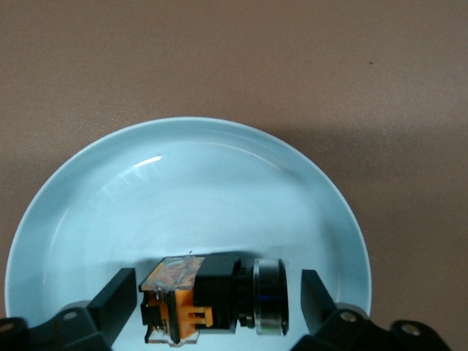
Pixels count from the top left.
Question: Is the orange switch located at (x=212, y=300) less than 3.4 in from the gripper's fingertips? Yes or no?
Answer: yes

